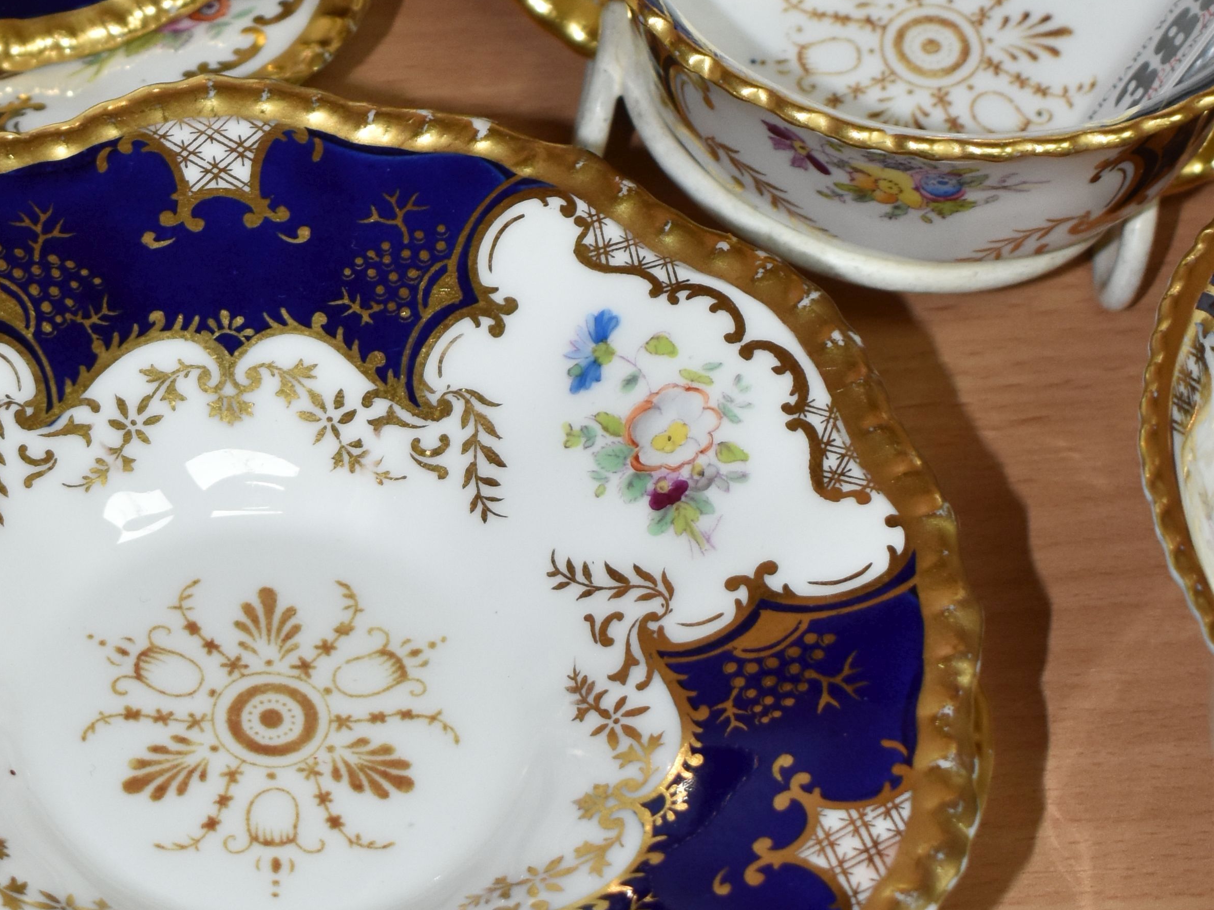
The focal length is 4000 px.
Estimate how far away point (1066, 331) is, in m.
0.44
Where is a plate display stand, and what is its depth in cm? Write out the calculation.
Position in the image: (796, 236)
Opposite edges: (581, 107), (1123, 310)
Apparent size = sqrt((1123 - 581)^2 + (310 - 107)^2) = 579 px
True size ≈ 6.1 cm
Depth = focal length * true size / apparent size = 4000 * 6.1 / 579 = 42.1 cm
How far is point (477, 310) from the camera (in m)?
0.40
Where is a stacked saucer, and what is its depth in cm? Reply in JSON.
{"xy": [266, 689], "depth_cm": 39.2}
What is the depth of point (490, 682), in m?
0.39
